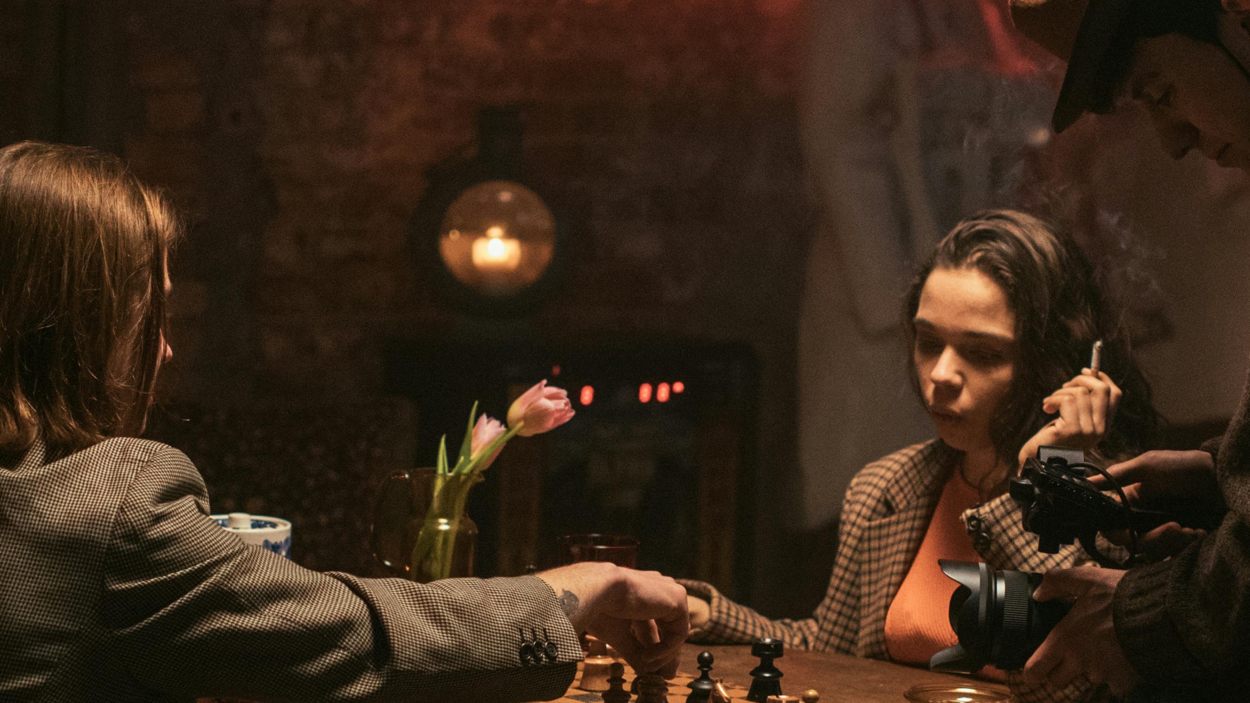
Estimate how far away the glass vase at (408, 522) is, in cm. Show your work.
Opposite edges: (426, 466), (426, 578)
Physical size ≈ 10.8 cm
Size in pixels = 578 - 466 = 112 px
Focal length ≈ 3270 px
Distance = focal length × physical size / size in pixels = 3270 × 10.8 / 112 = 315.3 cm
